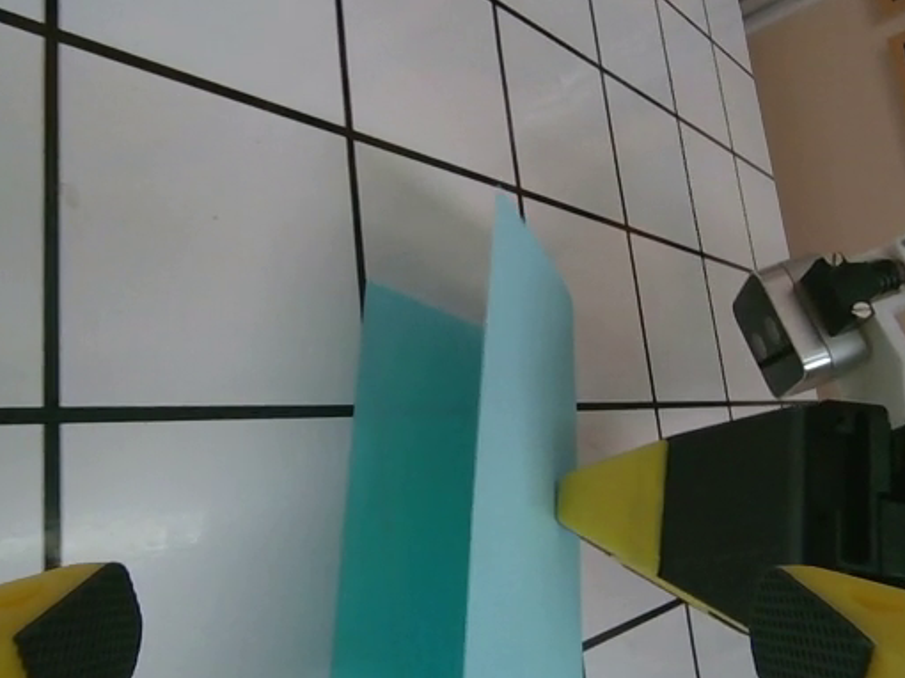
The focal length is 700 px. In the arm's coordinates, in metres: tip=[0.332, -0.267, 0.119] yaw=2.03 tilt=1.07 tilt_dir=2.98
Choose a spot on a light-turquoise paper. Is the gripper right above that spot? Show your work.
Light-turquoise paper: pixel (409, 657)
Going straight down, the gripper lands at: (106, 588)
Gap right in the image: about 0.099 m
Gap up in the image: about -0.021 m
Image right, in the arm's axes = (cos(yaw), sin(yaw)) = (cos(2.03), sin(2.03)) = (-0.443, 0.896)
Image up, in the arm's axes = (-sin(yaw), cos(yaw)) = (-0.896, -0.443)
Move = gap right * image right + gap up * image up = 0.099 * (-0.443, 0.896) + (-0.021) * (-0.896, -0.443) = (-0.025, 0.098) m
New position = tip + move = (0.332, -0.267) + (-0.025, 0.098) = (0.307, -0.169) m
Distance to move = sqrt((-0.025)^2 + 0.098^2) = 0.101 m
Lined up (within 0.02 m)? 0.101 >= 0.02, so no
